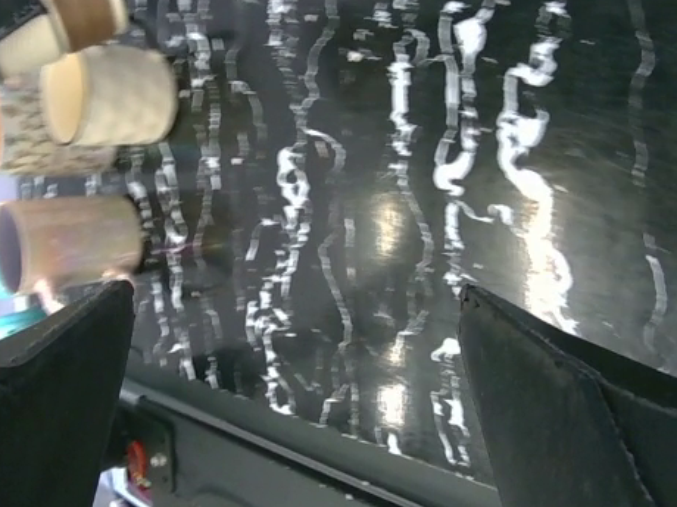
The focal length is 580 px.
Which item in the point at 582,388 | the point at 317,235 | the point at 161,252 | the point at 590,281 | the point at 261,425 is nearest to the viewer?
the point at 582,388

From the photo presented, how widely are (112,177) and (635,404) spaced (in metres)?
0.58

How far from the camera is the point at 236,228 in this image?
18.14 inches

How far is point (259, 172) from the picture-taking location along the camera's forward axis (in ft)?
1.42

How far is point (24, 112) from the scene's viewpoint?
1.596ft

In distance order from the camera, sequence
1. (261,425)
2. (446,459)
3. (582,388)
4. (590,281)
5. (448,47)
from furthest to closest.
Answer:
(261,425) → (446,459) → (448,47) → (590,281) → (582,388)

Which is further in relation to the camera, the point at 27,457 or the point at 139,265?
the point at 139,265

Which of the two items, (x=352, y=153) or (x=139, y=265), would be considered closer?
(x=352, y=153)

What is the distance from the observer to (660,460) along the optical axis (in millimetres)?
70

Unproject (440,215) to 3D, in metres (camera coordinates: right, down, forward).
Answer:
(0.058, -0.022, 0.338)

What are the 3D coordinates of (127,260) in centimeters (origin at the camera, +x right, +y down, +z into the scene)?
(-20.5, 0.7, 54.6)

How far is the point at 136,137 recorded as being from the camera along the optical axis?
0.49 m

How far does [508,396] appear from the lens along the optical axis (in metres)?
0.12

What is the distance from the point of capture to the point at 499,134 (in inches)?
12.11

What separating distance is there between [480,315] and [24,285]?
461 millimetres

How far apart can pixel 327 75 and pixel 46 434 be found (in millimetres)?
322

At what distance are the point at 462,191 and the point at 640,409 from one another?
0.26 m

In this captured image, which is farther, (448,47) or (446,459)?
(446,459)

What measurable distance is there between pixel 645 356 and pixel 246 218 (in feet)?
0.94

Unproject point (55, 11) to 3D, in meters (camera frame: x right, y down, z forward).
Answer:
(-0.158, -0.135, 0.302)

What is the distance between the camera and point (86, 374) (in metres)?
0.11

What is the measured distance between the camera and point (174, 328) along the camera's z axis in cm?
54.0

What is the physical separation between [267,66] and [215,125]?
0.247 ft
